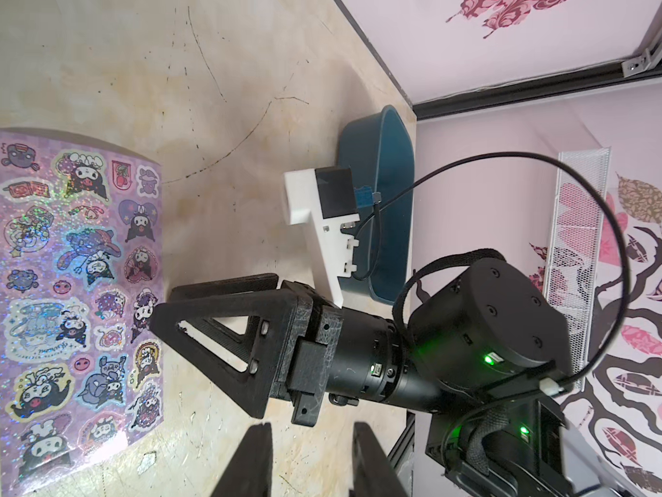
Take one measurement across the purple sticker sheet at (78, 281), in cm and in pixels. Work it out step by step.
Physical size ≈ 17.1 cm
Edge pixels: (74, 144), (84, 466)
Apparent size = sqrt((84 - 74)^2 + (466 - 144)^2) = 322 px
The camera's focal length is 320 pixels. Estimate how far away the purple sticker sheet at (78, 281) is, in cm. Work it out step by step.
Distance from the camera = focal length * physical size / apparent size = 320 * 17.1 / 322 = 17.0 cm
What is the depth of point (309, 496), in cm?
41.1
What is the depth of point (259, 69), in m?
0.300
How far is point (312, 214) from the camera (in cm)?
20.0
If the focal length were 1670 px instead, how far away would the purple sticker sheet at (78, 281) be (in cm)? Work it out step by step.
Distance from the camera = focal length * physical size / apparent size = 1670 * 17.1 / 322 = 88.7 cm
